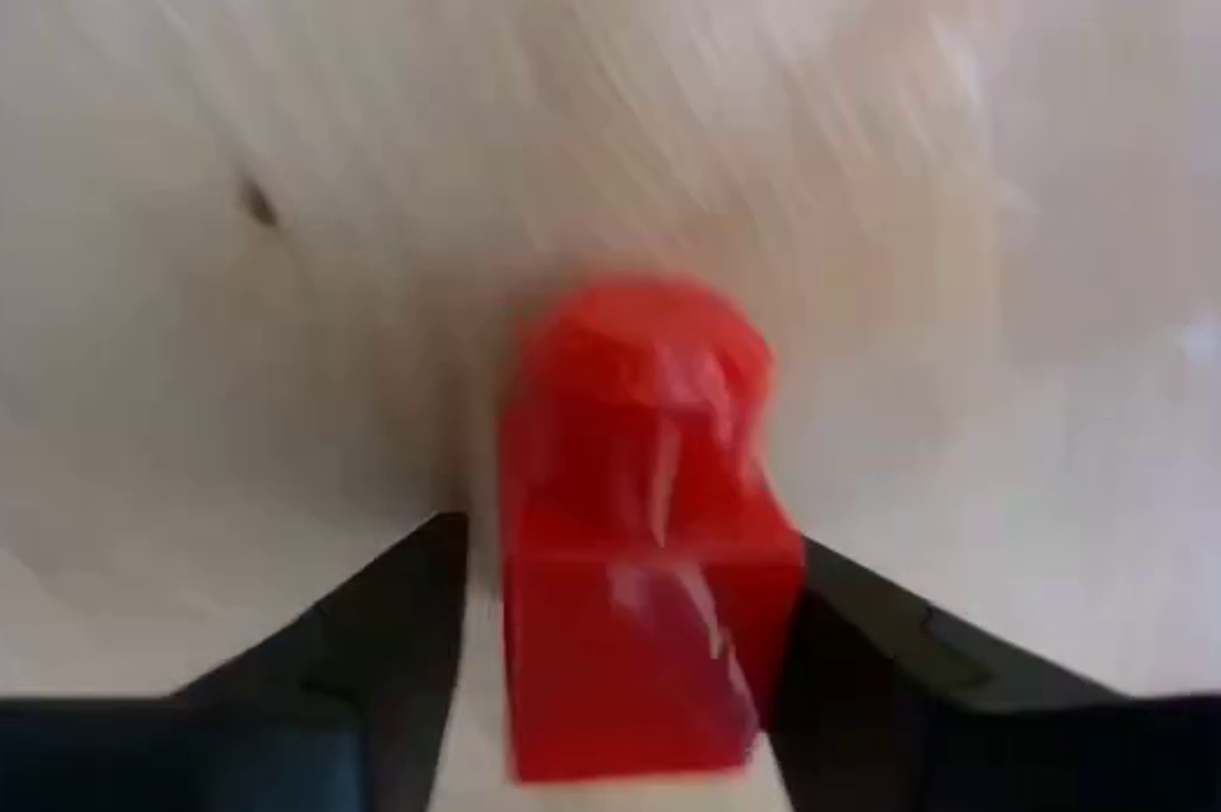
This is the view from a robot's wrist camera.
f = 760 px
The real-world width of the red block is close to 29 millimeters.
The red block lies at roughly 74 millimeters from the camera.
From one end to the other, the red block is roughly 57 millimeters.
